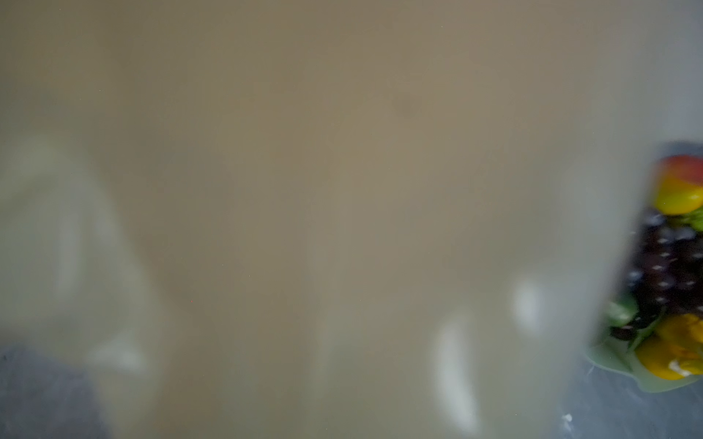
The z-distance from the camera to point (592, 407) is 302 millimeters.
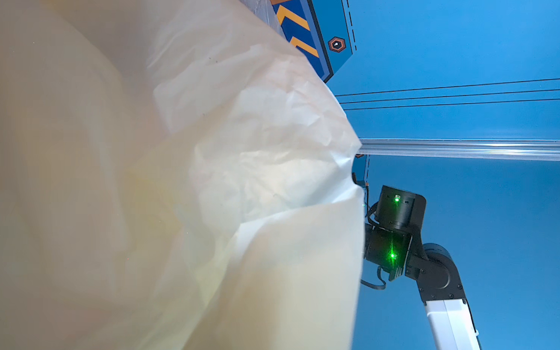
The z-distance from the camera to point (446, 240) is 787 millimeters.
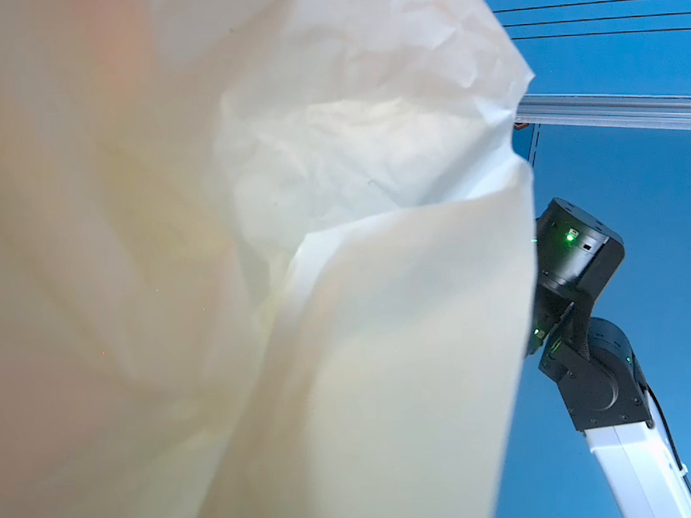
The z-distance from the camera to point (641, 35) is 635 millimeters.
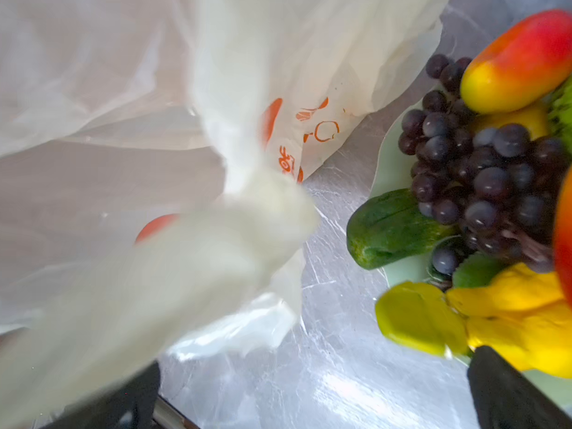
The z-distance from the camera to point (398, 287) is 166 millimeters.
